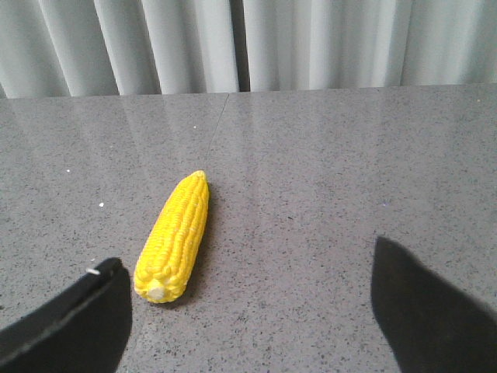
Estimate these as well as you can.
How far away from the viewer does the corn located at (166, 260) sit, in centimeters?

32.2 cm.

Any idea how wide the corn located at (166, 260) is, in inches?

Roughly 1.8 in.

